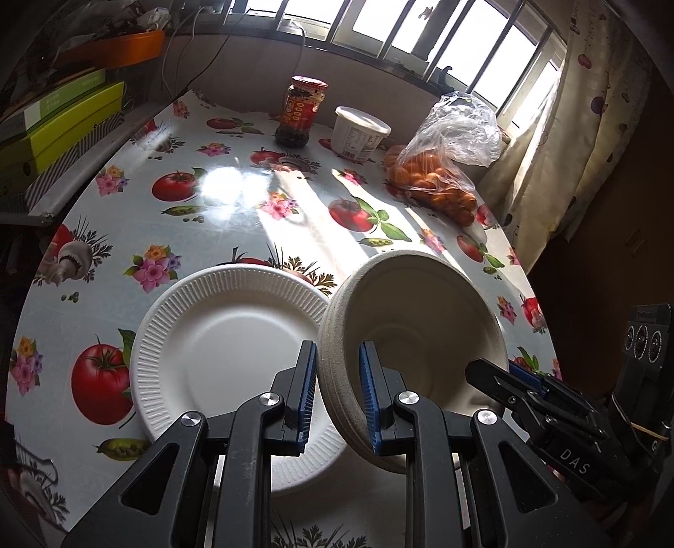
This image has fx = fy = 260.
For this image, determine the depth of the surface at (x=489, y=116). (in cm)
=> 33.3 cm
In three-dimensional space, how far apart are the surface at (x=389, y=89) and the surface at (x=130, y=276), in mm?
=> 703 mm
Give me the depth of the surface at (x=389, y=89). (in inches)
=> 21.1 in
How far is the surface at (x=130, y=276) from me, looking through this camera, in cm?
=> 18.9 cm
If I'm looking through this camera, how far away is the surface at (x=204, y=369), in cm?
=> 16.4 cm
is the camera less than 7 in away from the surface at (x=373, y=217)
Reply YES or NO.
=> NO
